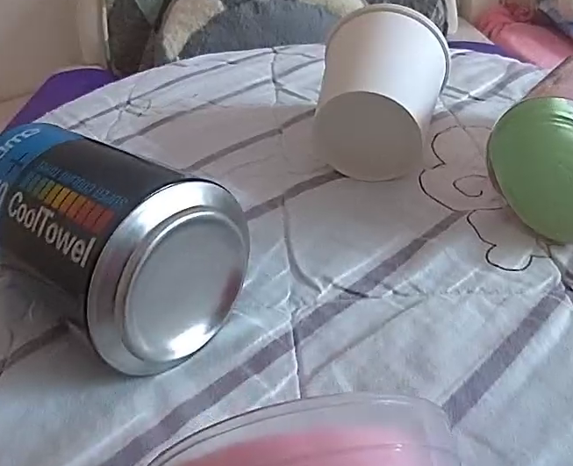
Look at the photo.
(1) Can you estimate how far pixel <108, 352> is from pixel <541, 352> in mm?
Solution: Straight line: 141 mm.
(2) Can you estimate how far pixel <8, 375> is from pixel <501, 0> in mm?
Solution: Straight line: 1308 mm.
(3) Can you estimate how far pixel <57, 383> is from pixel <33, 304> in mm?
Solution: Straight line: 49 mm.
